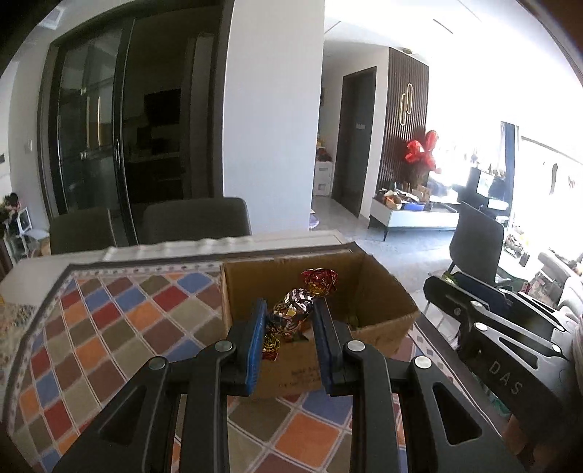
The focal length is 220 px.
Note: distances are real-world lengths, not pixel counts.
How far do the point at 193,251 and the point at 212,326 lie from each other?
0.296 meters

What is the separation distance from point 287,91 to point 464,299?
4.655 feet

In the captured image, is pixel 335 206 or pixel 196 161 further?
pixel 335 206

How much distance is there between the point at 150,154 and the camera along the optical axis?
2.705 meters

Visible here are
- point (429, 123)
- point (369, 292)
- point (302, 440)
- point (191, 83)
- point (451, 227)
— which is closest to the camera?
point (302, 440)

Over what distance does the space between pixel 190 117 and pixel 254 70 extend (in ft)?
1.744

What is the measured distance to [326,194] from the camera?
371.5 cm

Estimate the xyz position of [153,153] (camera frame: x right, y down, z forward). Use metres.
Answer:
(-2.040, -1.420, 2.715)

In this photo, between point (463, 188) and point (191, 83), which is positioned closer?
point (191, 83)

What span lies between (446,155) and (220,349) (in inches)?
135.75

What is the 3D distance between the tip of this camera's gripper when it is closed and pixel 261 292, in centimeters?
21.6

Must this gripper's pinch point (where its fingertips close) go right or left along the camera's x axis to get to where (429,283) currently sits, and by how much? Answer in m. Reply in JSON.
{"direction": "right", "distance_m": 0.099}

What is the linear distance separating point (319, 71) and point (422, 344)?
149.8 cm

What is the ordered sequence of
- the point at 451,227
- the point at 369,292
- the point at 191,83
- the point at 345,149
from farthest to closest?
1. the point at 345,149
2. the point at 451,227
3. the point at 191,83
4. the point at 369,292

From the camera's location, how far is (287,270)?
33.1 centimetres

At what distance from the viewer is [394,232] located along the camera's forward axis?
260.0cm

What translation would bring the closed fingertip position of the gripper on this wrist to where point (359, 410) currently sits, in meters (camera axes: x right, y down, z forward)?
(0.020, 0.010, -0.083)

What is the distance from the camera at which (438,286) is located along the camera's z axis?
0.126 meters

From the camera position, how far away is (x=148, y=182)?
108.13 inches

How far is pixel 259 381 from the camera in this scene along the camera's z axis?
22.5 centimetres

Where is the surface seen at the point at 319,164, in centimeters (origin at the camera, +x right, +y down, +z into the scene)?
(49.0, -134.6, 343.0)

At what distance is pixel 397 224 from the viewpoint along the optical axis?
227.9cm

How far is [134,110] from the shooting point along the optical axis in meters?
2.288

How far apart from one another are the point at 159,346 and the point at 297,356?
0.270 meters

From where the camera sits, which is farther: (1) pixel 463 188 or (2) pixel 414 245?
(1) pixel 463 188

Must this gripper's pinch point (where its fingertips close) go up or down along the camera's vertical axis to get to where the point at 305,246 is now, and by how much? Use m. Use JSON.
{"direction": "up", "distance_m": 0.038}

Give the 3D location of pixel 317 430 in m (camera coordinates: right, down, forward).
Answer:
(0.038, 0.248, 0.227)
